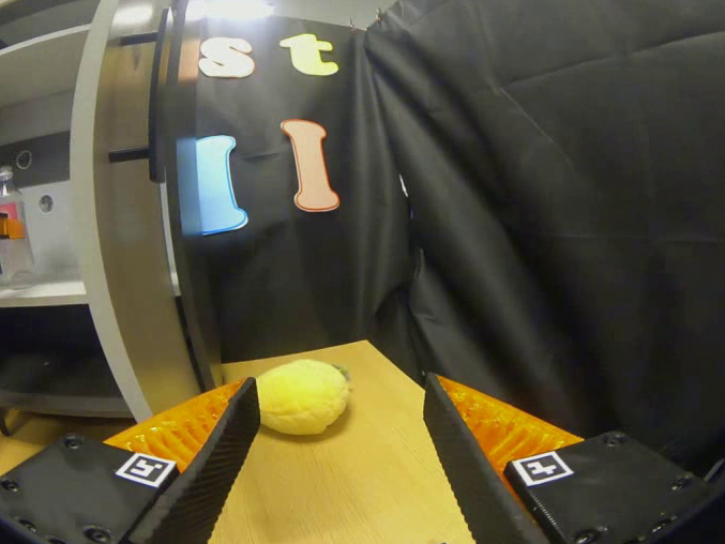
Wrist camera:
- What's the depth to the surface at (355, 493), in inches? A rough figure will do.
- 16 in
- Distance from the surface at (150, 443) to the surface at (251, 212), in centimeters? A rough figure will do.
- 80 cm
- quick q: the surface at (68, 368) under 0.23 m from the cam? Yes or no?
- no
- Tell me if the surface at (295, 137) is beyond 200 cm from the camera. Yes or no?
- no
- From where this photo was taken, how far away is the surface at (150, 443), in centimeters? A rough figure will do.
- 8 cm
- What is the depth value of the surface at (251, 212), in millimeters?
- 815 mm
